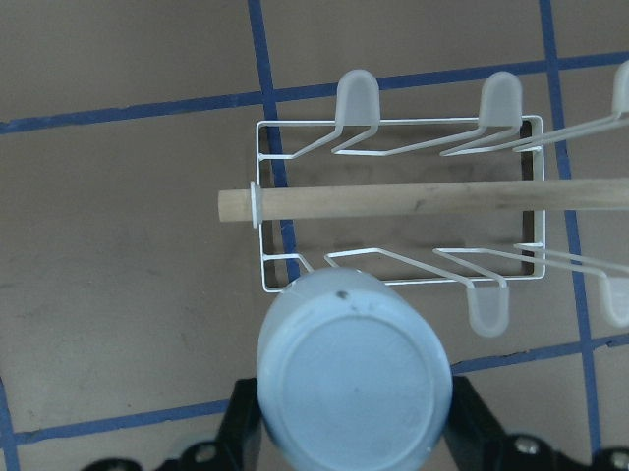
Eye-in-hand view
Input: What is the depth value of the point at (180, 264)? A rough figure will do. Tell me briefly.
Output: Depth: 357mm.
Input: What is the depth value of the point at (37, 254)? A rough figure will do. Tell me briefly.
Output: Depth: 348mm.
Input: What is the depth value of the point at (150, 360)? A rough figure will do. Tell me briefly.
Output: Depth: 358mm.
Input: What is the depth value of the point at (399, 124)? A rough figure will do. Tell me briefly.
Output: Depth: 366mm.
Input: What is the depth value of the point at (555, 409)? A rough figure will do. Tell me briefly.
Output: Depth: 388mm.
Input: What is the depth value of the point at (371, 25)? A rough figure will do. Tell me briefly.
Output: Depth: 362mm.
